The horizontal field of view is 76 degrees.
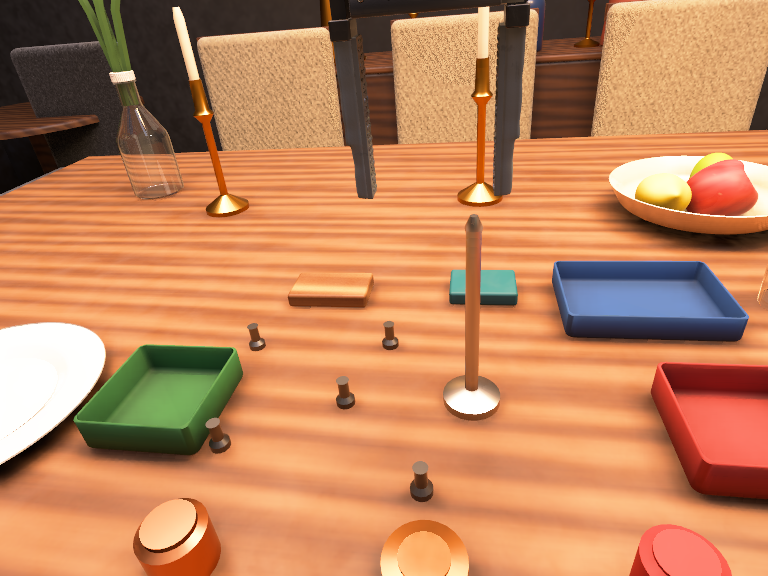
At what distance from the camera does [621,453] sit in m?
0.394

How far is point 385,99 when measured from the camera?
1877 mm

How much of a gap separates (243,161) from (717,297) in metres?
1.030

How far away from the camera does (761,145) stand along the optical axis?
100.5 centimetres

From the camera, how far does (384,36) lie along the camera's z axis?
2.290 m

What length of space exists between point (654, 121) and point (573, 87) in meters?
0.297

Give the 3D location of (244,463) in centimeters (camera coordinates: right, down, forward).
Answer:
(-11.8, 14.8, 41.6)

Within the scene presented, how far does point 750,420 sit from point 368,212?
61.6 cm

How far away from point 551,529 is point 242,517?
22.6 centimetres

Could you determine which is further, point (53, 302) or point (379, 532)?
point (53, 302)

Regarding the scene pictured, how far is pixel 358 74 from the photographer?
11.66 inches

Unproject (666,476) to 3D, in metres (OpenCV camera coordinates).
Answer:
(0.214, 0.143, 0.373)

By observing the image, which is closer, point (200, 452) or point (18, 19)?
point (200, 452)

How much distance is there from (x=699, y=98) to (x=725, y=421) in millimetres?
1590

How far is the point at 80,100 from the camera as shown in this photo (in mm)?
2072

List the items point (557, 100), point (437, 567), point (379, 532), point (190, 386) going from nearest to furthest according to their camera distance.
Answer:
point (437, 567) < point (379, 532) < point (190, 386) < point (557, 100)

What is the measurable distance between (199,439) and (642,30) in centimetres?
174.1

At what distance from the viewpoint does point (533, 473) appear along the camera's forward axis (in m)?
0.385

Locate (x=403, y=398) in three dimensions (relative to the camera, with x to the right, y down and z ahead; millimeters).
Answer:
(18, 105, 467)

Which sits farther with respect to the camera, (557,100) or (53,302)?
(557,100)

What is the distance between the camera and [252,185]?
41.27 inches

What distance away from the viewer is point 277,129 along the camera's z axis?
188.0 cm

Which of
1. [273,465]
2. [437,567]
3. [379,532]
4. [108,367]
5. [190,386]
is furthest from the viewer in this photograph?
[108,367]
